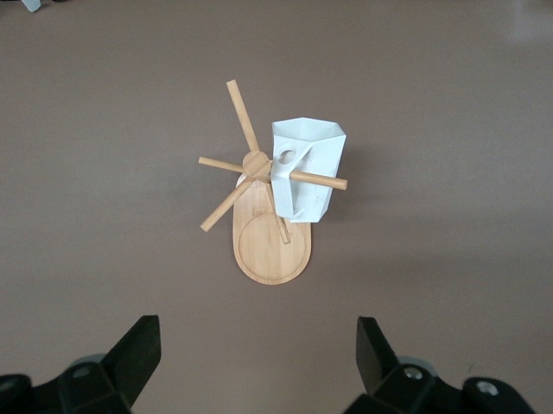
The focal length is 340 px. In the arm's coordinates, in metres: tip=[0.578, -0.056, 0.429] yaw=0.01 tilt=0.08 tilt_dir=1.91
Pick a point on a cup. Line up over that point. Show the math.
Cup: pixel (318, 200)
Where the gripper would land: (280, 243)
Error right in the image ≈ 0.046 m
Error up in the image ≈ 0.070 m
Image right, in the arm's axes = (cos(yaw), sin(yaw)) = (cos(0.01), sin(0.01)) = (1.000, 0.010)
Image up, in the arm's axes = (-sin(yaw), cos(yaw)) = (-0.010, 1.000)
Move = error right × image right + error up × image up = 0.046 × (1.000, 0.010) + 0.070 × (-0.010, 1.000) = (0.045, 0.070) m
Goal = tip + move = (0.578, -0.056) + (0.045, 0.070) = (0.623, 0.014) m
Length of the move = √(0.045² + 0.070²) = 0.083 m
Lined up before the move (within 0.02 m)? 0.083 ≥ 0.02, so no
